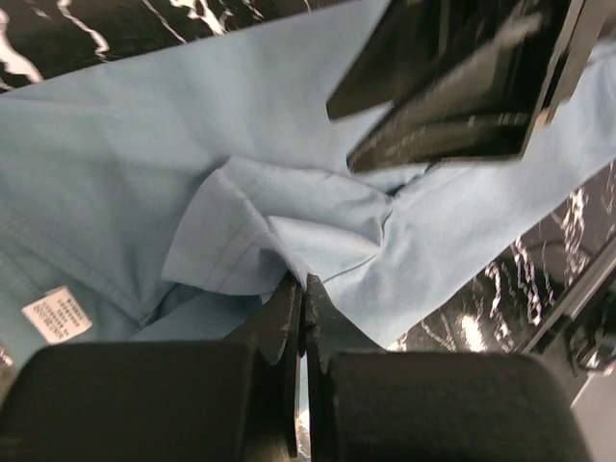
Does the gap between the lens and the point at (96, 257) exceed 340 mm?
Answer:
No.
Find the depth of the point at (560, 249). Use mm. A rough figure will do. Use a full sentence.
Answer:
From the lens, the point at (560, 249) is about 459 mm away.
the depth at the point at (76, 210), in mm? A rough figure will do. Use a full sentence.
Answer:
Along the camera's viewing axis, the point at (76, 210) is 185 mm out.
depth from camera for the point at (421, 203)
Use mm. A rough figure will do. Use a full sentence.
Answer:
Seen from the camera, the point at (421, 203) lies at a depth of 305 mm.
